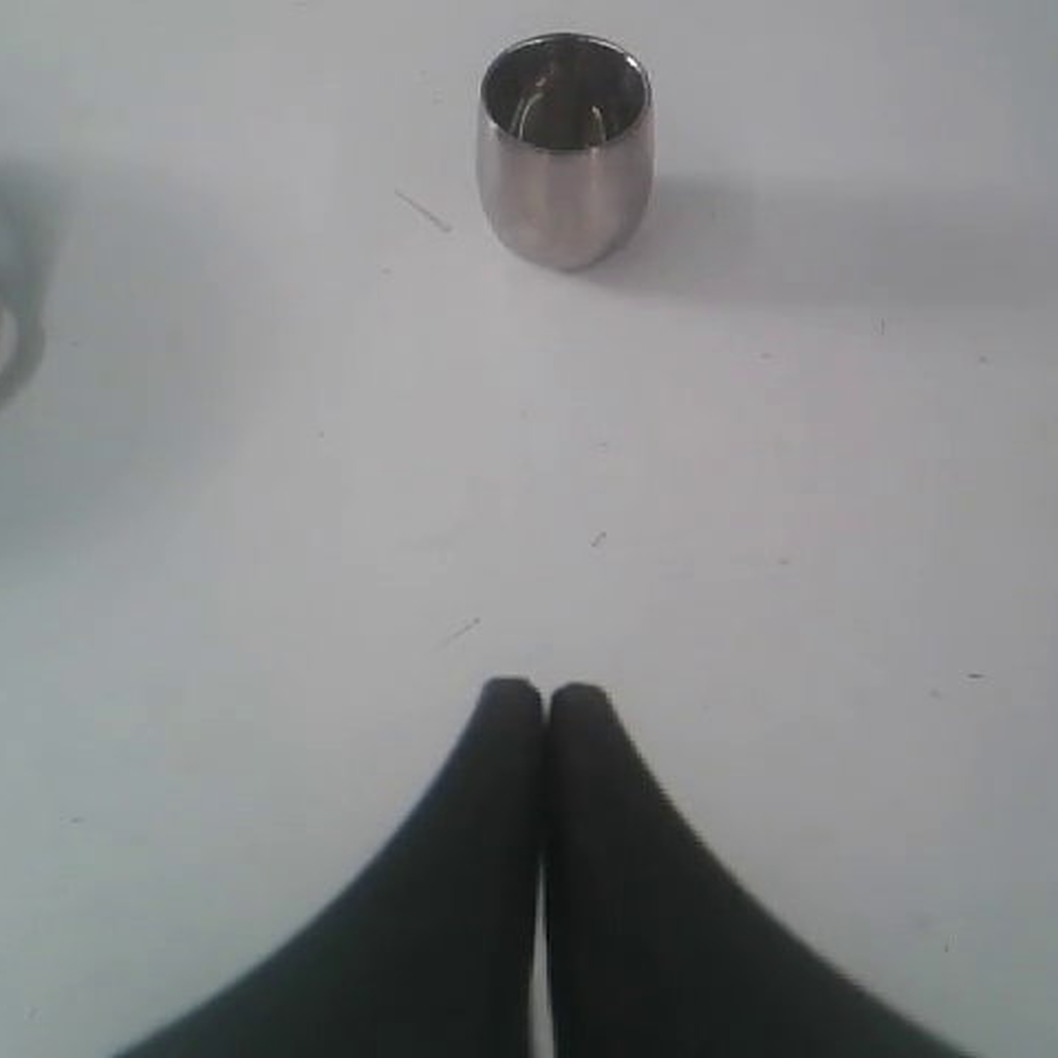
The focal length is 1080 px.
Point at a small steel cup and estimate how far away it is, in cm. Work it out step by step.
Pixel: (565, 98)
Opposite edges: (480, 147), (652, 156)
Size in the image = √((652 − 480)² + (156 − 147)²) = 172 px
Physical size ≈ 6.9 cm
Distance = focal length × physical size ÷ size in the image = 1080 × 6.9 ÷ 172 = 43.3 cm
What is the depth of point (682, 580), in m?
0.401
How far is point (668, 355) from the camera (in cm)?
45.2
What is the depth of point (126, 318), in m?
0.466
